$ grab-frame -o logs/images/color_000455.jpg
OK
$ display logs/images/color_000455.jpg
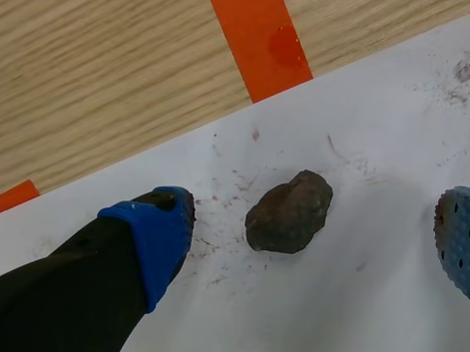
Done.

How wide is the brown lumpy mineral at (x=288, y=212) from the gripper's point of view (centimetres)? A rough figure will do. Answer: 2 centimeters.
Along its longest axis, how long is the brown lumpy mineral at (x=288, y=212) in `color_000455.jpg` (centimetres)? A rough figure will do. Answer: 3 centimeters.
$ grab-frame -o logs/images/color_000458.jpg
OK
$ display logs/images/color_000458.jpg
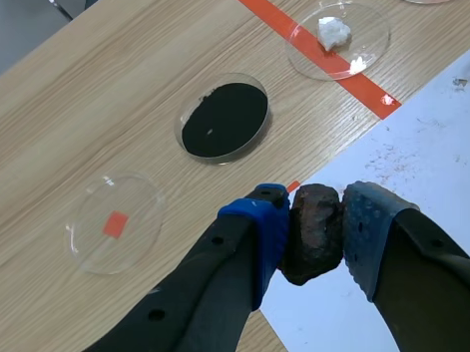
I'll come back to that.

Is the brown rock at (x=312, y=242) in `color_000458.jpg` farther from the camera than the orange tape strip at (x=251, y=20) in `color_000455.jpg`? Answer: Yes.
